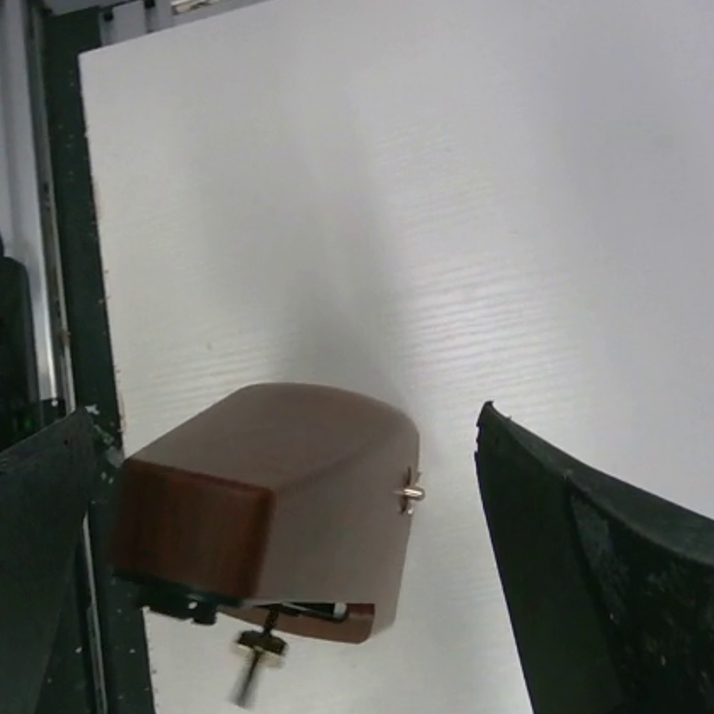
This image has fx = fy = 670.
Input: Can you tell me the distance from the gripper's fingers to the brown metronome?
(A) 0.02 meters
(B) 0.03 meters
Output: A
